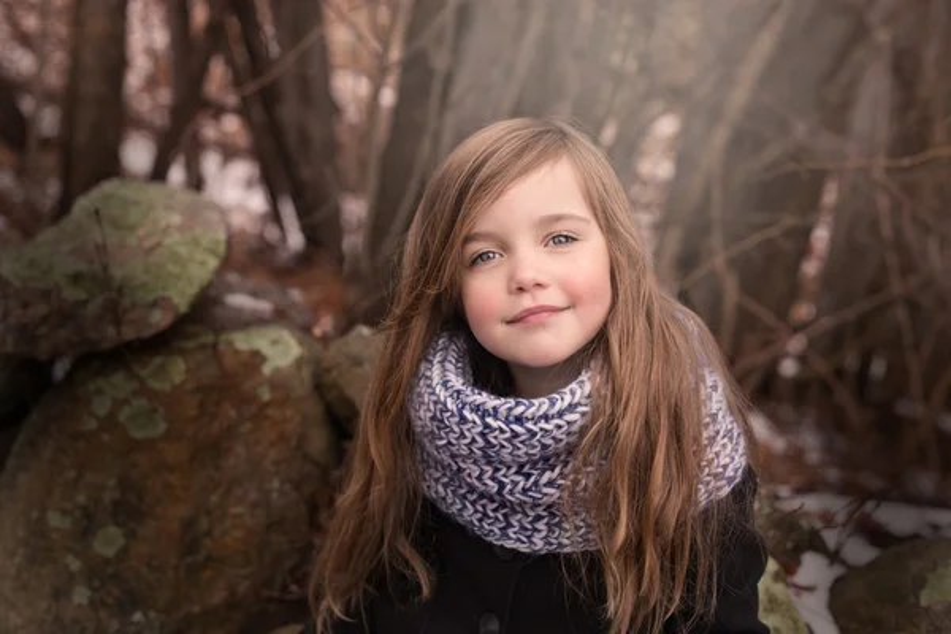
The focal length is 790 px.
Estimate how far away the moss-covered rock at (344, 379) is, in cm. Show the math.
Edge pixels: (373, 328), (342, 427)
True size ≈ 30.5 cm
Size in pixels = sqrt((373 - 342)^2 + (427 - 328)^2) = 104 px
Depth = focal length * true size / size in pixels = 790 * 30.5 / 104 = 231.7 cm
